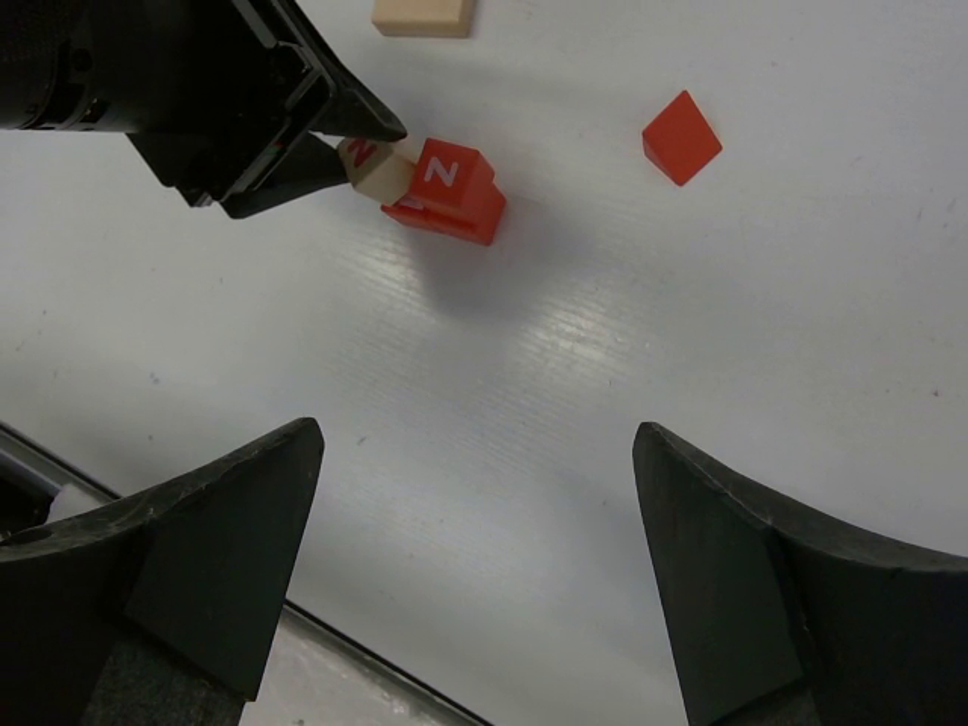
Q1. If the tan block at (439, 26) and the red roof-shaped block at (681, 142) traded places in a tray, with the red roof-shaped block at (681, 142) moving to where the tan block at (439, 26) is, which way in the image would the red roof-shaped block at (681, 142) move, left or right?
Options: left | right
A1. left

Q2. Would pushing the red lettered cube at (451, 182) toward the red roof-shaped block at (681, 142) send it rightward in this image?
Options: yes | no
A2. yes

